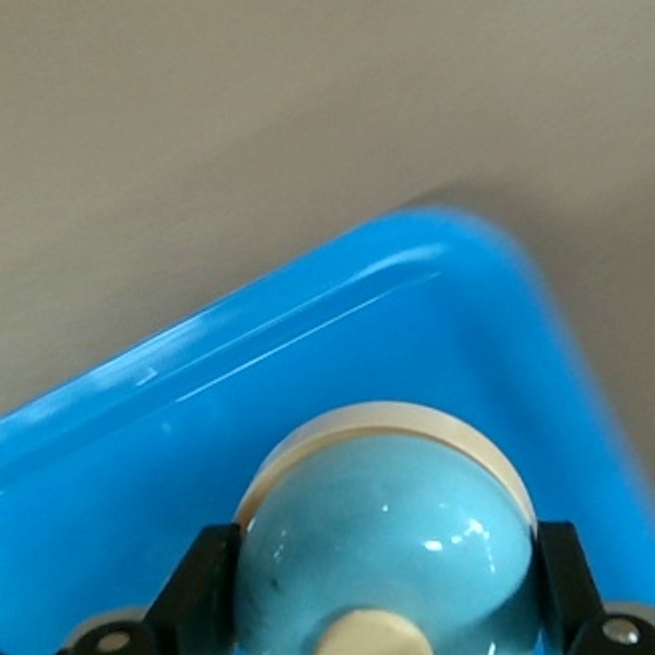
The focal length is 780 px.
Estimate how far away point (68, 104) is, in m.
0.253
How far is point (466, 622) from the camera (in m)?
0.127
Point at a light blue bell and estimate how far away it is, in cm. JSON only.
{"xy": [380, 576], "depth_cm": 12.4}
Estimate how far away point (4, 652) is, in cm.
28.5
